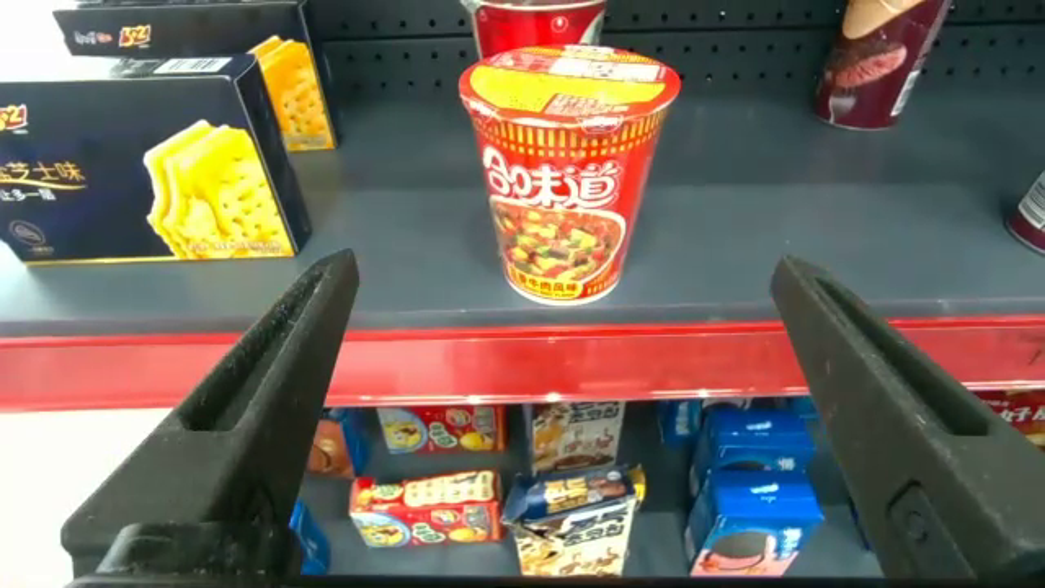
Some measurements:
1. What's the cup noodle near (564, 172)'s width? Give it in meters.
0.071 m wide.
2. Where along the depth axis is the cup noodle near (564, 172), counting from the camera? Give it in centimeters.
20.4 cm.
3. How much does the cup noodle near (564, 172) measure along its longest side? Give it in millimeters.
108 mm.
